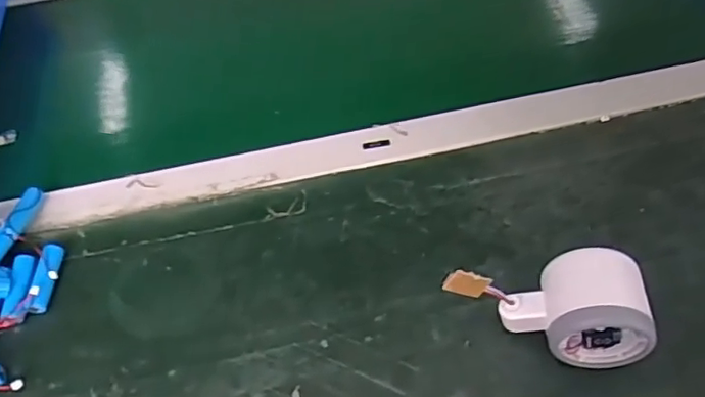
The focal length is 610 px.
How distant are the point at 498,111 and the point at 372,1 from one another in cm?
22.1

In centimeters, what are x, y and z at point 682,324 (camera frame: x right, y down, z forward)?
(21.5, 8.2, 39.8)

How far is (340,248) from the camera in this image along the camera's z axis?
44.7cm

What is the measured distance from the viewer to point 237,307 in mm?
420

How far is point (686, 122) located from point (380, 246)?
281 mm

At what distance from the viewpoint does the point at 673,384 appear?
0.371 m

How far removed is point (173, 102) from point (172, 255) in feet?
0.749

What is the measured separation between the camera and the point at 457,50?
605 mm

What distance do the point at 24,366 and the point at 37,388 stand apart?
0.068 ft

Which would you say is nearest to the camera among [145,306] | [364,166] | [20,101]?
[145,306]

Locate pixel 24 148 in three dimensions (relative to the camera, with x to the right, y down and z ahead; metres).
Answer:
(-0.300, -0.045, 0.559)

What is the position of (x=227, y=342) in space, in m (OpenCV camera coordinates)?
(-0.083, 0.095, 0.404)

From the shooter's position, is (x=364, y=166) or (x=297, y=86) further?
(x=297, y=86)

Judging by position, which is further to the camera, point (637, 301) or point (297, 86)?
point (297, 86)

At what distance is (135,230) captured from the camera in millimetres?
465

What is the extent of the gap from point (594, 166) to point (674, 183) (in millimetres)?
58

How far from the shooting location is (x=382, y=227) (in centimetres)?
45.8

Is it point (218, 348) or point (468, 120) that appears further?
point (468, 120)

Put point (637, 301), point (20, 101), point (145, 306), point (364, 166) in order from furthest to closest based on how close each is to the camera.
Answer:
1. point (20, 101)
2. point (364, 166)
3. point (145, 306)
4. point (637, 301)

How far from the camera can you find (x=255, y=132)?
0.630 metres

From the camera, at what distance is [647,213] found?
0.448 metres

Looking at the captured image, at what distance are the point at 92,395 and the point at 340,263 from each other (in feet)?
0.596

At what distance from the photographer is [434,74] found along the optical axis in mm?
611
